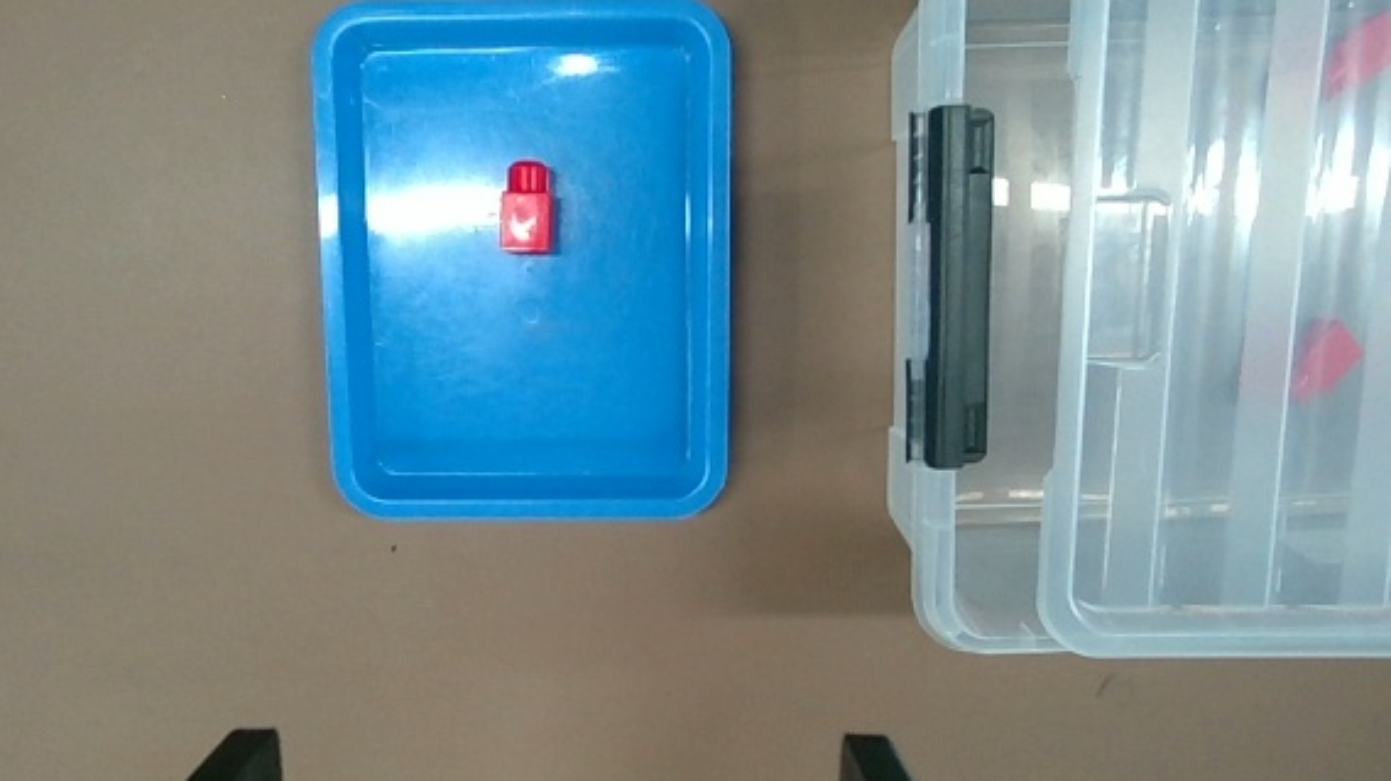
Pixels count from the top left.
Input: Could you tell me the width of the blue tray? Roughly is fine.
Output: About 26 centimeters across.
